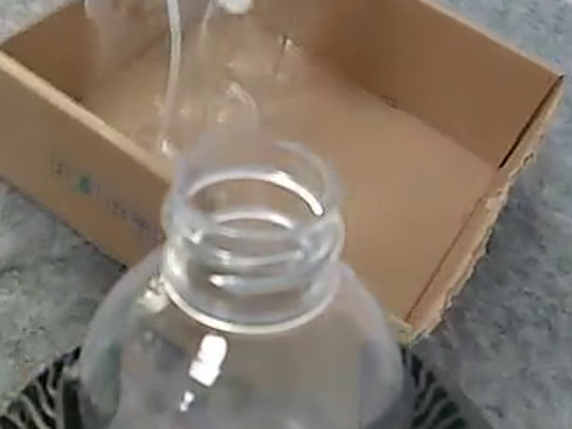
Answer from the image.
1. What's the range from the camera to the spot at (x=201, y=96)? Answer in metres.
roughly 0.301 m
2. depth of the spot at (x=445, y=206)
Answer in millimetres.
roughly 305 mm
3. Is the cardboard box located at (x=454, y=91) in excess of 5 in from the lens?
yes
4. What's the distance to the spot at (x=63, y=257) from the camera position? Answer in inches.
roughly 9.9 in
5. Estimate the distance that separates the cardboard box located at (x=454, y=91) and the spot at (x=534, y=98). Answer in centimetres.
roughly 3.1 cm
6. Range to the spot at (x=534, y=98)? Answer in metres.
roughly 0.304 m
